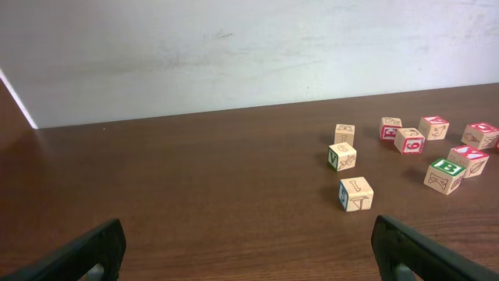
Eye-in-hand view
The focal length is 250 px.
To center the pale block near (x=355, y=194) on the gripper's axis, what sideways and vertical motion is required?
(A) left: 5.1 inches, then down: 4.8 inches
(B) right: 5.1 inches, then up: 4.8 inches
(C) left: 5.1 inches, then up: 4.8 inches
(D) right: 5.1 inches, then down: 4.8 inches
D
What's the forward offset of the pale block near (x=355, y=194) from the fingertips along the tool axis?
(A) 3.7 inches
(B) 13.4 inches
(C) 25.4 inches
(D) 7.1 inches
D
